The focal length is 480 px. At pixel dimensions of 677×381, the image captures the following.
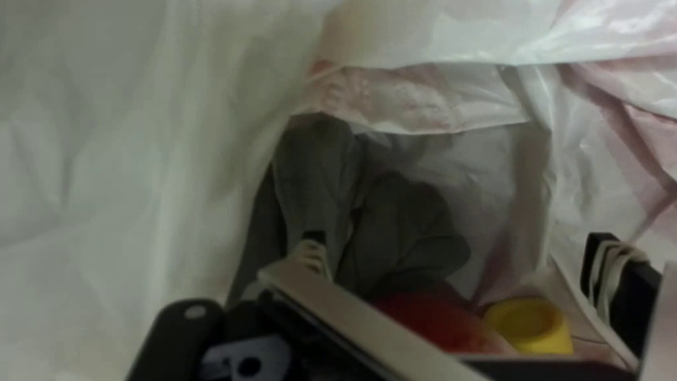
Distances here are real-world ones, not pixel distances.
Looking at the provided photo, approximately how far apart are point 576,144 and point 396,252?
0.090m

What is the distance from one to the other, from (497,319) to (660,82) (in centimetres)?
12.7

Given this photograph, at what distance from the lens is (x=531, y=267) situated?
0.218m

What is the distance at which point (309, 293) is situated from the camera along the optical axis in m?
0.109

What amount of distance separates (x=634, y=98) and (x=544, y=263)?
8.5 centimetres

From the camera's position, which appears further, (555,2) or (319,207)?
(319,207)

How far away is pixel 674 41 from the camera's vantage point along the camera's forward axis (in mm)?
145

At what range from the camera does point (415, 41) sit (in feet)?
0.521

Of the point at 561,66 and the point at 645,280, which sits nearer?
the point at 645,280

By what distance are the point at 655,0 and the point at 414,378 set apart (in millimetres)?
136

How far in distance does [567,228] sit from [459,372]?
0.153m

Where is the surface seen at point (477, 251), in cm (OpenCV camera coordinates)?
(6.8, 3.0, 23.1)

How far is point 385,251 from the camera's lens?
8.75 inches

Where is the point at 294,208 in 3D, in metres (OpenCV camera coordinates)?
(-0.019, 0.008, 0.216)

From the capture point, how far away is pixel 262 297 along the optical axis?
0.113m

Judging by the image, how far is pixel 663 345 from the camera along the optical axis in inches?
3.43

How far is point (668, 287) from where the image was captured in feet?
0.382

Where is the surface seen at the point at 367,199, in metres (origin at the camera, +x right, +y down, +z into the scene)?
(0.014, 0.004, 0.226)

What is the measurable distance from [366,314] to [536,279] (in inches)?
6.11

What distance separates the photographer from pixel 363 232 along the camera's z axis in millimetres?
222

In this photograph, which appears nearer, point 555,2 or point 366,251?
point 555,2
